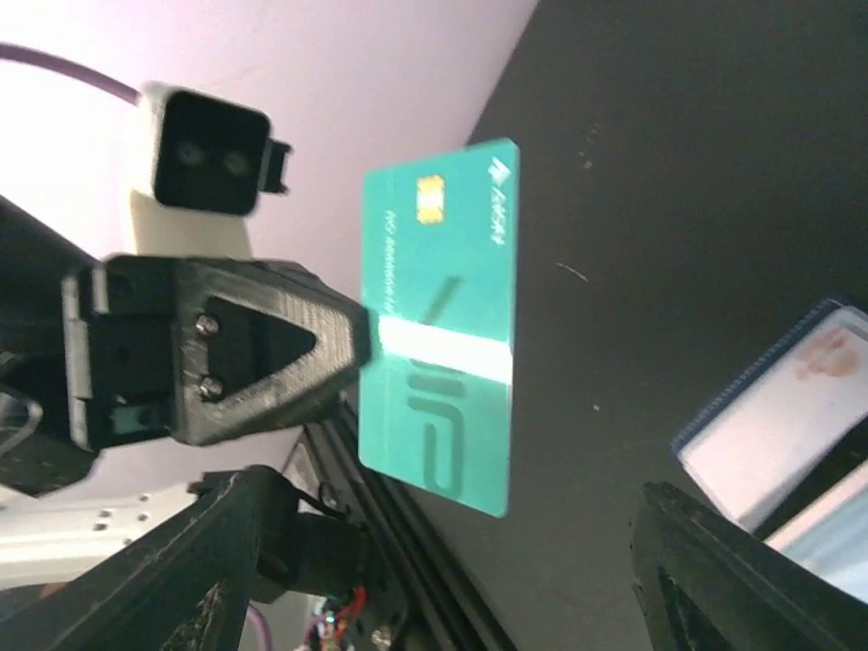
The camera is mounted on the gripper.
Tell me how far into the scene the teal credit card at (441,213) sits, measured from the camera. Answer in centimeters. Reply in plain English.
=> The z-distance from the camera to the teal credit card at (441,213) is 12.9cm.
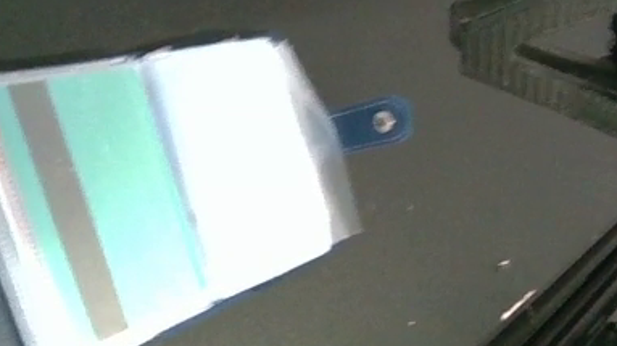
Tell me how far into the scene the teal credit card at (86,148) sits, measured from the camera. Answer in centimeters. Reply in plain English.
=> The z-distance from the camera to the teal credit card at (86,148) is 20.7cm.
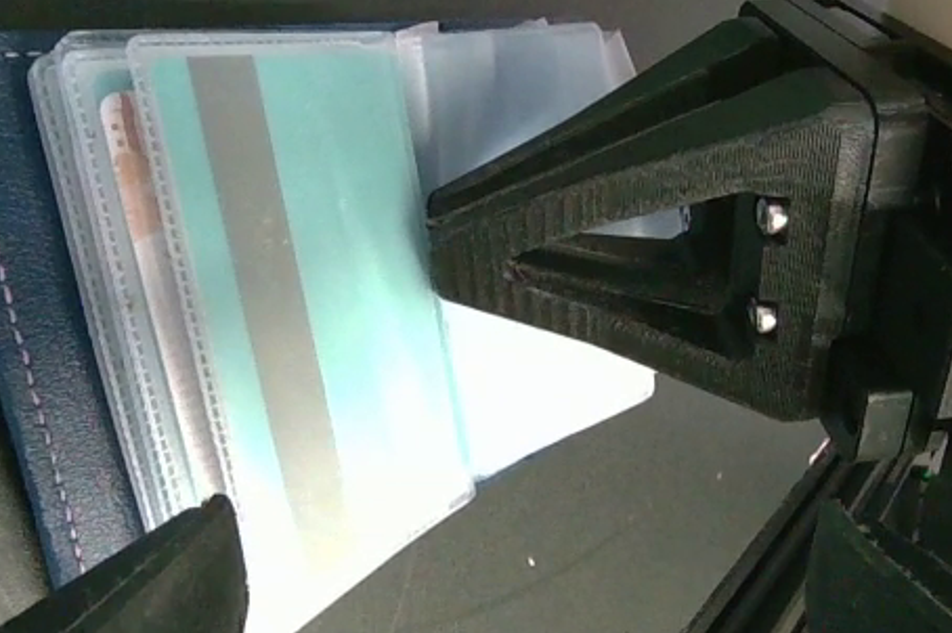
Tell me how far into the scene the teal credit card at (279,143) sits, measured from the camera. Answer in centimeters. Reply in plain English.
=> The z-distance from the camera to the teal credit card at (279,143) is 13.5cm.
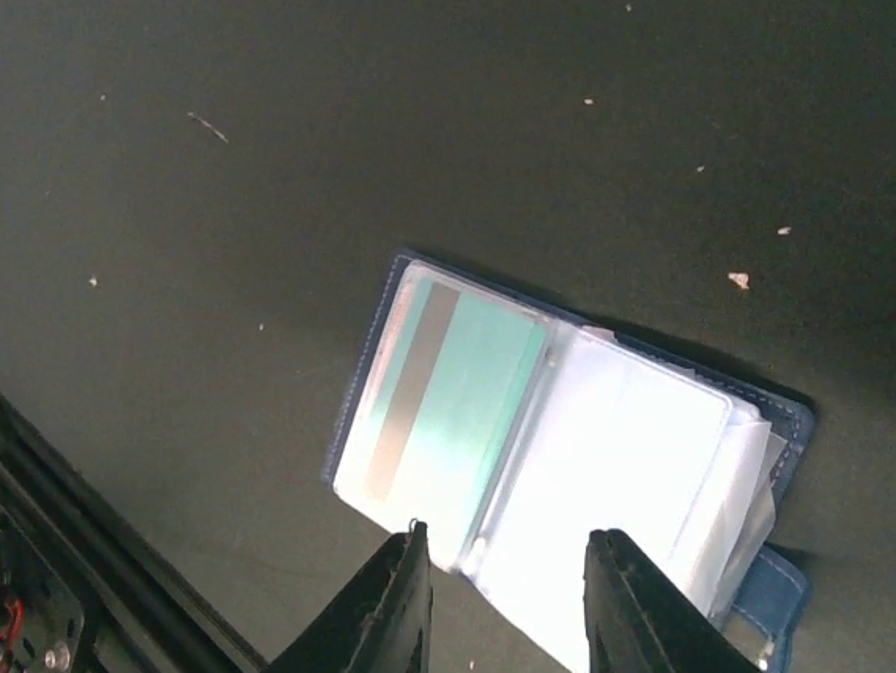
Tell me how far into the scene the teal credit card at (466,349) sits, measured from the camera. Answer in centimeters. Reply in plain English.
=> The z-distance from the camera to the teal credit card at (466,349) is 21.4cm.
